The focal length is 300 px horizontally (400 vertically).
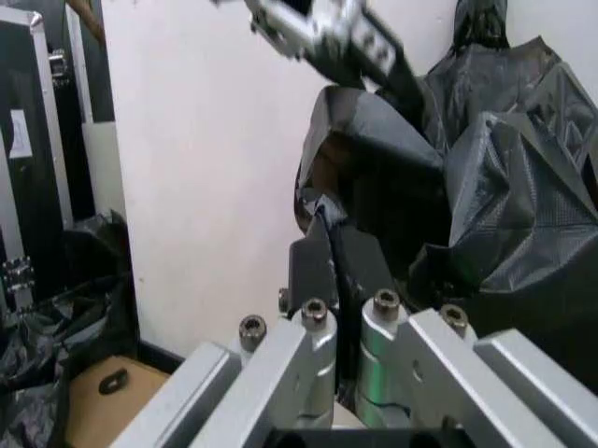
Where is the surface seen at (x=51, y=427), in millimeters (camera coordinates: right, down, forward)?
(-432, 265, 535)

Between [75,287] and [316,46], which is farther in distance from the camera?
[75,287]

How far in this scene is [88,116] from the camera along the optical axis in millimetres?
1266

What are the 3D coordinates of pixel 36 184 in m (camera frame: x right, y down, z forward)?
(-0.834, -0.104, 0.971)

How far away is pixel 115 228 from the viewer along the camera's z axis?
92.0 centimetres

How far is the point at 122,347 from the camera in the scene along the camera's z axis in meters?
0.796

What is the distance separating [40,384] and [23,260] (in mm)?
497

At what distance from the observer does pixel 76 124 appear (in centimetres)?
113.7

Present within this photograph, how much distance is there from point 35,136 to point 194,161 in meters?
0.695

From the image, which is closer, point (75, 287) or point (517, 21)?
point (517, 21)

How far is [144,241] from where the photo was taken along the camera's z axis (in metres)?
0.765

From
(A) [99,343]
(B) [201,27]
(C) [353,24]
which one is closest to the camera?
(C) [353,24]

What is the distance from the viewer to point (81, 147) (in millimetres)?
1116

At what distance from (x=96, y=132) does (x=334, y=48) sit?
3.642 feet

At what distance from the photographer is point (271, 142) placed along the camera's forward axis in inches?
21.80

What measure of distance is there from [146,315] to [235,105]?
0.516m

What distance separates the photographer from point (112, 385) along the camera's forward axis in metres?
0.683

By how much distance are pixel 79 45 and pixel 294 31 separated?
1.448 metres

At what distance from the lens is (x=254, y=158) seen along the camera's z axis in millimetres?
575

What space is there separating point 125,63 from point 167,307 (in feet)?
1.453

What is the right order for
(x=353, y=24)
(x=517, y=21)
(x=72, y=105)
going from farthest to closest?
(x=72, y=105) > (x=517, y=21) > (x=353, y=24)

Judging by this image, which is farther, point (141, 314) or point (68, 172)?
point (68, 172)

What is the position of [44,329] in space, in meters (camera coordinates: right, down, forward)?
(-0.640, 0.194, 0.768)
